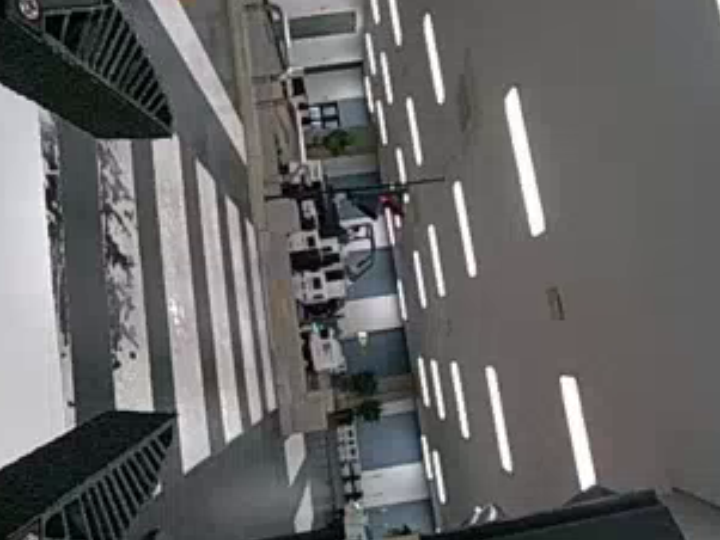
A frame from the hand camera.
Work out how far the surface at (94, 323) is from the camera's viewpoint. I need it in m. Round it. 2.17 m
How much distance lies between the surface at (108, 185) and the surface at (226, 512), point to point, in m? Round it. 2.41 m
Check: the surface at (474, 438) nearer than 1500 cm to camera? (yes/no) yes
